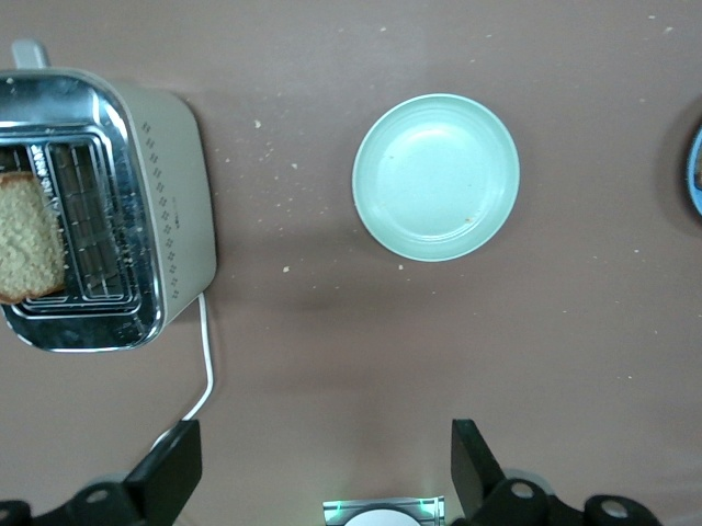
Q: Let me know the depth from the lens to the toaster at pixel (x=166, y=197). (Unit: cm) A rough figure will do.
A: 40
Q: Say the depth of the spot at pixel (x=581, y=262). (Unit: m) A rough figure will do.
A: 0.56
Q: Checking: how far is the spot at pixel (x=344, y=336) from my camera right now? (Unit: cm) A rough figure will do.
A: 59
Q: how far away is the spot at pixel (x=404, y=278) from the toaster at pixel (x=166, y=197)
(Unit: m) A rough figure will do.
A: 0.31
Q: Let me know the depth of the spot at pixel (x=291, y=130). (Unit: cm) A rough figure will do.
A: 51
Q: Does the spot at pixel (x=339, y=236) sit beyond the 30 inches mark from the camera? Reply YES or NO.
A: NO
